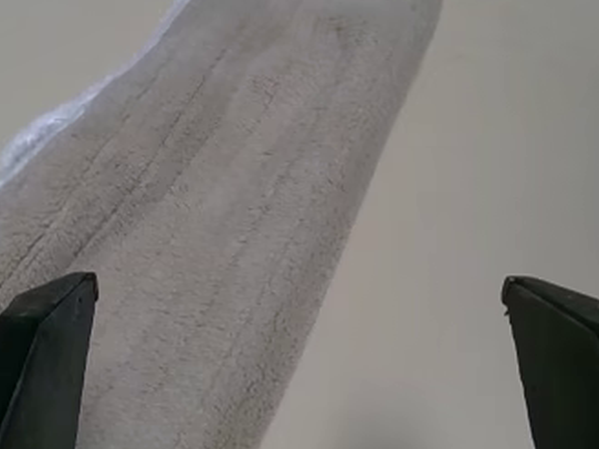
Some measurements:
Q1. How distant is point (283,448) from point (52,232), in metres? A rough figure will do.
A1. 0.10

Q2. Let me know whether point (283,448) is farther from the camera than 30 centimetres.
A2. no

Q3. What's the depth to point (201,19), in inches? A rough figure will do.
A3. 12

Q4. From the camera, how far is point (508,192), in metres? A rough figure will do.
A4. 0.26

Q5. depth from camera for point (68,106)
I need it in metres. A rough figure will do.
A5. 0.27

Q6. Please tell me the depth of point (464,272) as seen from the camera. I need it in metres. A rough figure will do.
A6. 0.23

